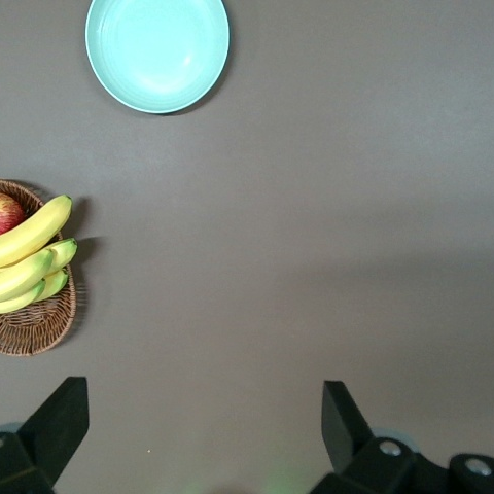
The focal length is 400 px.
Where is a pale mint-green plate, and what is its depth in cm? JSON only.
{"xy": [157, 51], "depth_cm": 56.2}
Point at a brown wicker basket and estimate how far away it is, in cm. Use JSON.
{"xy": [10, 334], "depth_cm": 64.4}
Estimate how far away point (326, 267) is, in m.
0.61
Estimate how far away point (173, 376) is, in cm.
66.3
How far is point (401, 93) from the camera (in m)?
0.56
